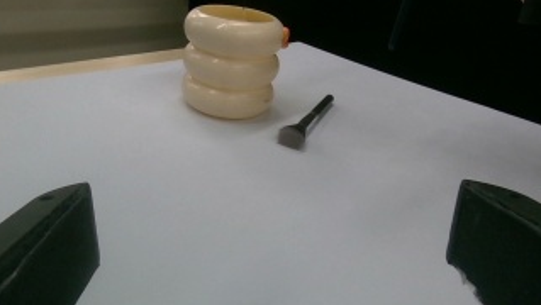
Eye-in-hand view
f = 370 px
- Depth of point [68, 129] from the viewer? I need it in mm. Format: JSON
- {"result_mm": 315}
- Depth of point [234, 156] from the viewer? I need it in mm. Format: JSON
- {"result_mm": 326}
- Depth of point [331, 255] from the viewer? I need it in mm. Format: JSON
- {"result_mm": 242}
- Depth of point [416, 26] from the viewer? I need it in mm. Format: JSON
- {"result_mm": 945}
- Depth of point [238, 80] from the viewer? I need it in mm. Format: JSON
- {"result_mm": 362}
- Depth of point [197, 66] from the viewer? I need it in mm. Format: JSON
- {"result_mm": 364}
